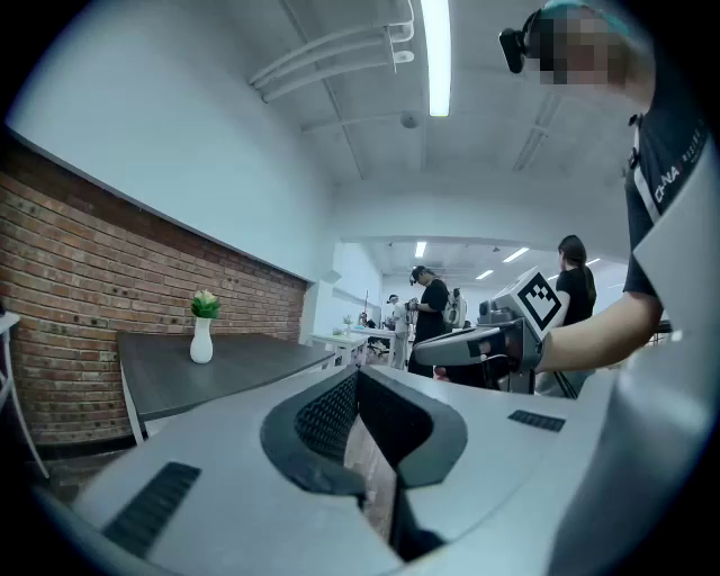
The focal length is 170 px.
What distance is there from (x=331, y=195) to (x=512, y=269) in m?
5.58

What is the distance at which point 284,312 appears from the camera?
6.066 feet

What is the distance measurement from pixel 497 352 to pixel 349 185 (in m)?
2.95

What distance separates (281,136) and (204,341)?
192.3cm

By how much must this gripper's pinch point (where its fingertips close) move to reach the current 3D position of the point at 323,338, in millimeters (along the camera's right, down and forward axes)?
(-442, 598, 1919)

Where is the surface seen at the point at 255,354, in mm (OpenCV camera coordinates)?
(-609, 413, 879)

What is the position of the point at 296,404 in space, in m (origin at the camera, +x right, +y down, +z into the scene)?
(-0.027, 0.052, 0.063)

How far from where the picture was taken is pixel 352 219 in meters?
2.35

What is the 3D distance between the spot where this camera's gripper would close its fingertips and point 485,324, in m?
0.17

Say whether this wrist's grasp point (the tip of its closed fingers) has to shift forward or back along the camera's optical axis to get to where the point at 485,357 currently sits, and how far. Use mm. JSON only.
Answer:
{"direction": "forward", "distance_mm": 44}

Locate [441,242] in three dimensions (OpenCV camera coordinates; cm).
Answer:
(109.4, -57.1, 207.4)

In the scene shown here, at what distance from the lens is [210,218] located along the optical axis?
86.3 centimetres

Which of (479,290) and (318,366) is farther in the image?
(479,290)

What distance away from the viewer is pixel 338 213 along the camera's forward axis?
8.068 feet

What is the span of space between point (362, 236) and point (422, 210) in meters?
0.87

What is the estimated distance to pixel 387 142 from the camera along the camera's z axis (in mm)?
1865

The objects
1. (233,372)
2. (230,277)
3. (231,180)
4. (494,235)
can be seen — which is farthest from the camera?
(494,235)

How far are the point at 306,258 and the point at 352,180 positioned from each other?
5.173 feet

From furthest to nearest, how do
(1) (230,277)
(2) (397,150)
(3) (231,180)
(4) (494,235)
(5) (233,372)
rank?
(2) (397,150)
(4) (494,235)
(1) (230,277)
(3) (231,180)
(5) (233,372)

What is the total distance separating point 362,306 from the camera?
4694 millimetres

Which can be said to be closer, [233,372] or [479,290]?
[233,372]

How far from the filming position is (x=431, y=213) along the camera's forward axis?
2.01m

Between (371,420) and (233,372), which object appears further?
(233,372)

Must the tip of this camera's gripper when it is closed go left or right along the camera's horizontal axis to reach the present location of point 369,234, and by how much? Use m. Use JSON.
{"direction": "right", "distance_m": 0.140}

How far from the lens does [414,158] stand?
2.04 metres

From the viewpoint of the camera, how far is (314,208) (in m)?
2.09

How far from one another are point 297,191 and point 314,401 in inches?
82.75
